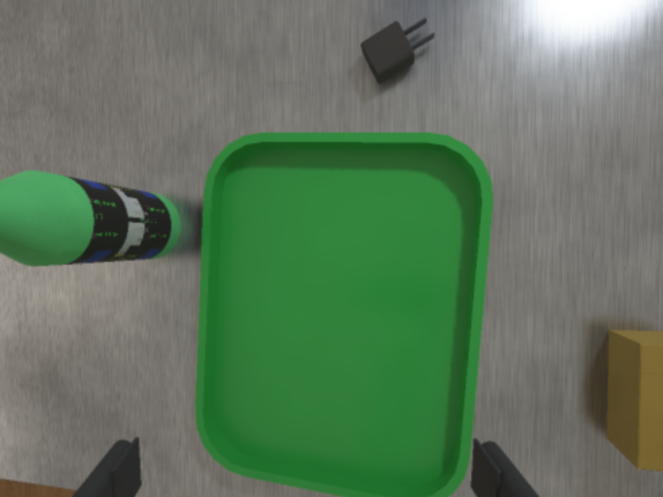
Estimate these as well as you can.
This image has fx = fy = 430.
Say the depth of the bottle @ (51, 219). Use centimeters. approximately 24.2 cm
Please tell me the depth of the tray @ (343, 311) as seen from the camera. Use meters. approximately 0.347 m
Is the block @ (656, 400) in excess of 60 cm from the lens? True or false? false
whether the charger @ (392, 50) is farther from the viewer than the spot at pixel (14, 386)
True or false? false
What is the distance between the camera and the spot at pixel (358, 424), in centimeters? approximately 34.6 cm
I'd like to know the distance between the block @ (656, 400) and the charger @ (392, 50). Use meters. approximately 0.287 m
